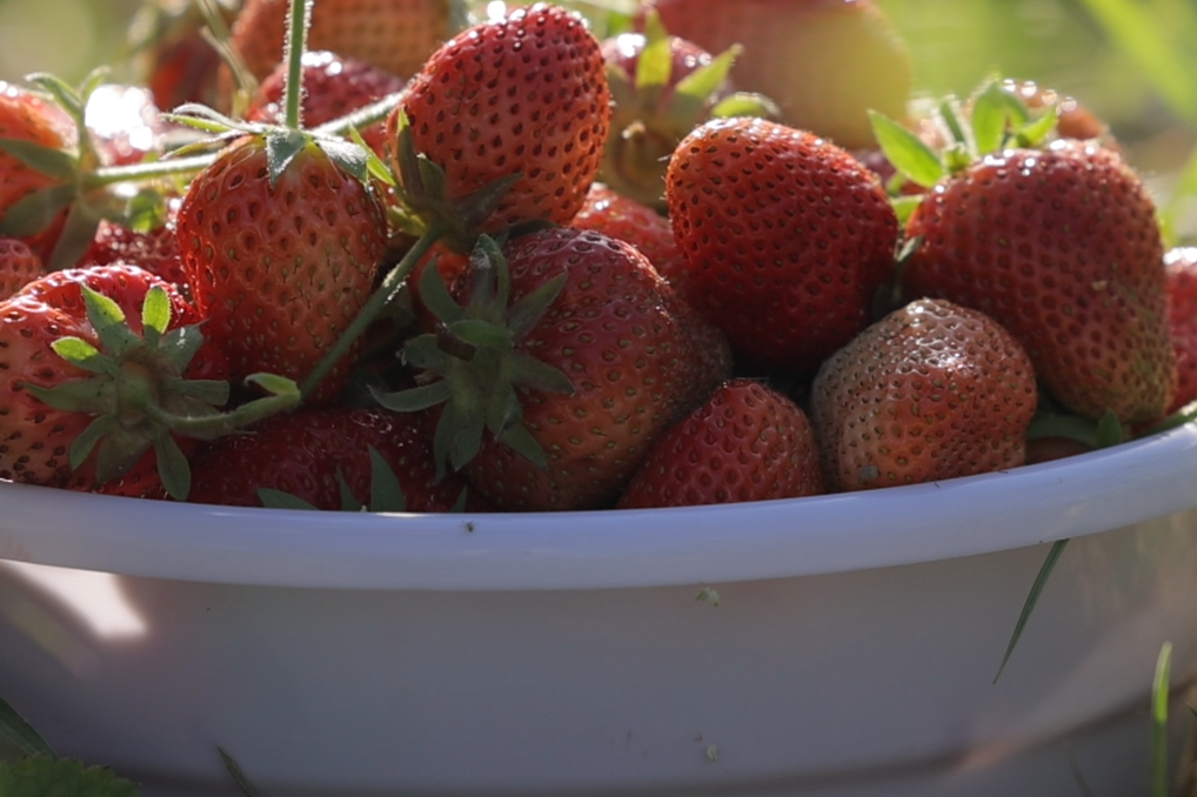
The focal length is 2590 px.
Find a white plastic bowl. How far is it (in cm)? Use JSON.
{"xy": [549, 623], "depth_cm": 31.6}
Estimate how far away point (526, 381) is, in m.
0.334
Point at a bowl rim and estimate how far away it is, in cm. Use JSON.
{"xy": [535, 540], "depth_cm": 30.8}
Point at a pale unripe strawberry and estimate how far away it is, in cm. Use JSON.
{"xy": [924, 400], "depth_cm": 33.2}
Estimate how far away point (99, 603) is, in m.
0.328
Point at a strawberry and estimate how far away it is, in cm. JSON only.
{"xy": [95, 382], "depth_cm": 32.5}
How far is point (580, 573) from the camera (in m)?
0.307
